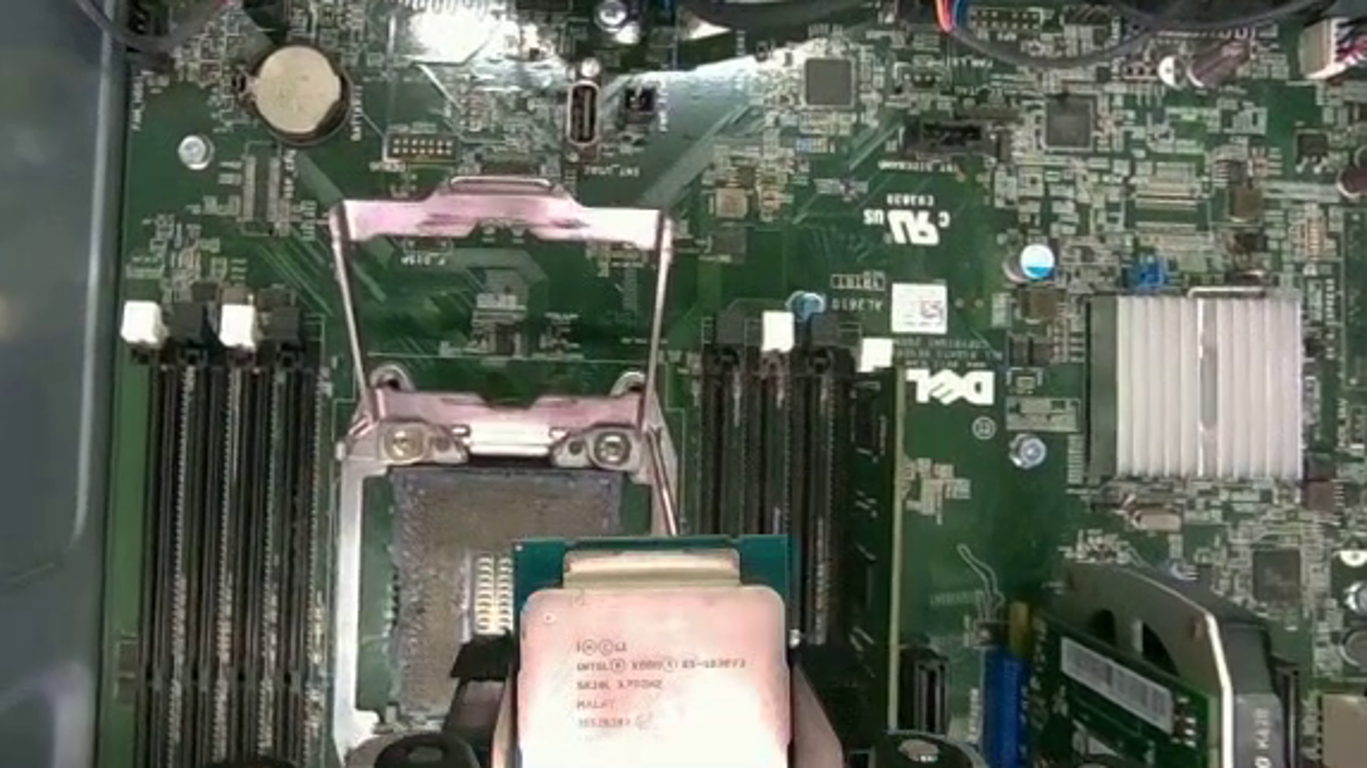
Q1. Would the cpu need a longer hook than the finned heatsink to pull it in to the camera?
A1. no

Q2. If the open socket and the cpu were towed in a line straight toward the camera, would the cpu be in front?
A2. yes

Q3. Of the two ends of the x-interval covering the cpu and the finned heatsink, which, right or left, is set by the finned heatsink?
A3. right

Q4. Moving from the finned heatsink to the open socket, does the horizontal pixel coordinate increase?
A4. no

